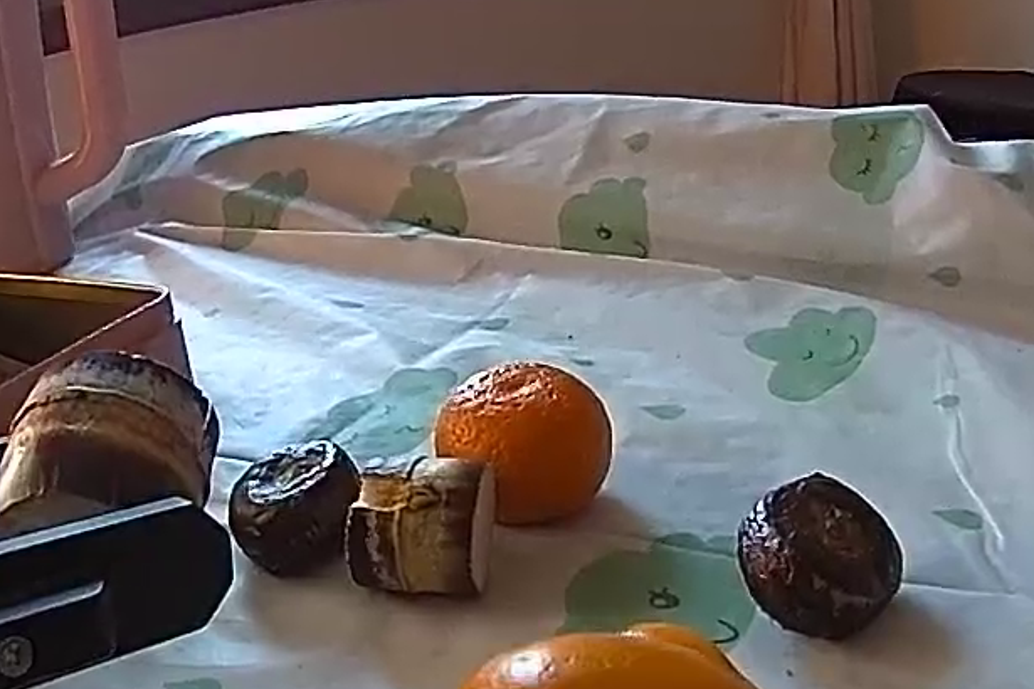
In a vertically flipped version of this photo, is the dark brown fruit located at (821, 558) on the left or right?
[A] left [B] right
[B]
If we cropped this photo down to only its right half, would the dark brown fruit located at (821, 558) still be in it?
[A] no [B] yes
[B]
